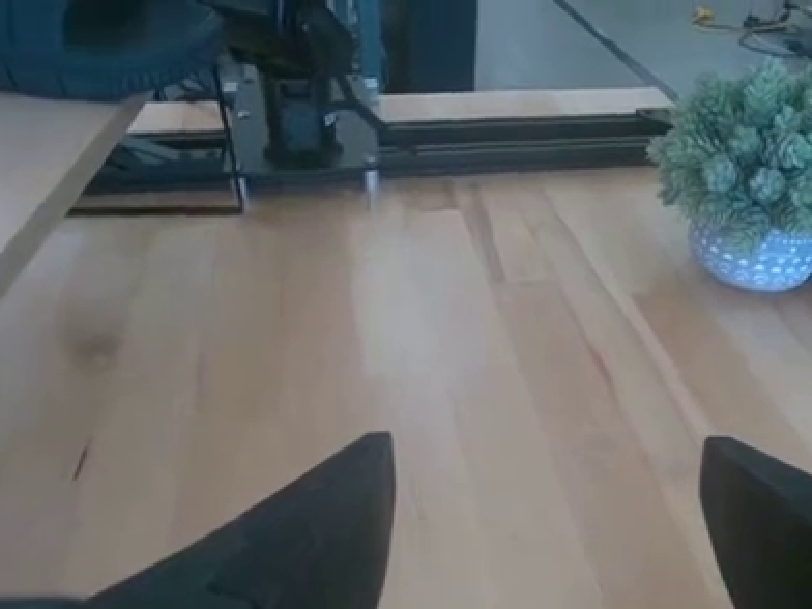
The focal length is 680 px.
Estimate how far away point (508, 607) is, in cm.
29.1
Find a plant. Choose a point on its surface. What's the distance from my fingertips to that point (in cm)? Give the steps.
Where the fingertips would meet: at (550, 486), depth: about 10.9 cm
Plant: at (771, 156), depth: about 40.4 cm
Forward = object depth - fingertip depth = 40.4 - 10.9 = 29.5 cm
Right of the fingertips: about 16.2 cm
Down from the fingertips: about -14.7 cm
Straight-line distance = sqrt(forward^2 + right^2 + down^2) = sqrt(29.5^2 + 16.2^2 + (-14.7)^2) = 36.7 cm
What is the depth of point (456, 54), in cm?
216.7
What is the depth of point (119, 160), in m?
0.55
